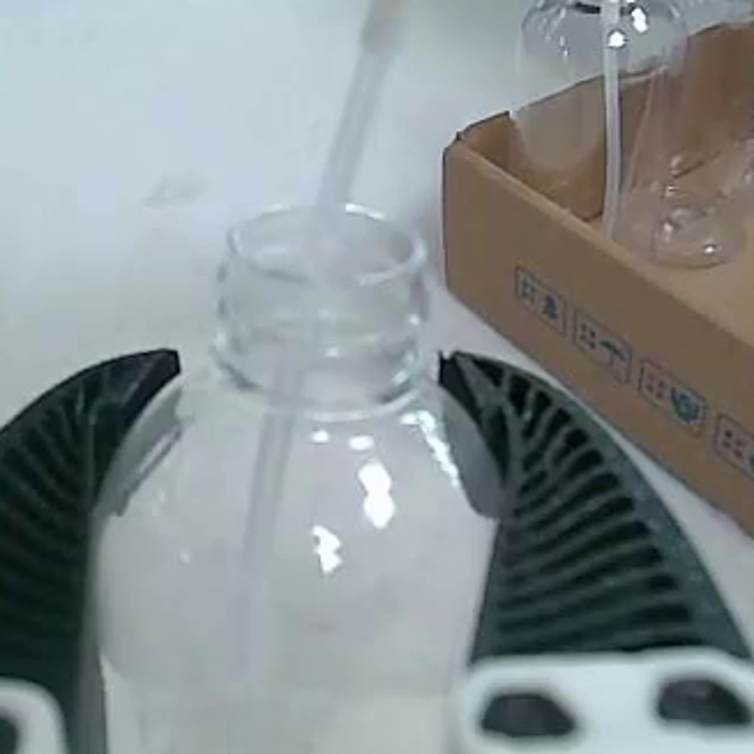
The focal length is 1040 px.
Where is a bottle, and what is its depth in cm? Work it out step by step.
Location: (296, 515)
Opposite edges: (100, 502), (499, 495)
Span in the image = √((499 − 100)² + (502 − 495)²) = 399 px
Real span ≈ 4.1 cm
Depth = focal length × real span / span in the image = 1040 × 4.1 / 399 = 10.7 cm
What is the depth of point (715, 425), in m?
0.24
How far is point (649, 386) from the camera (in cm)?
25.4
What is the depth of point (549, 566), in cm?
9.3
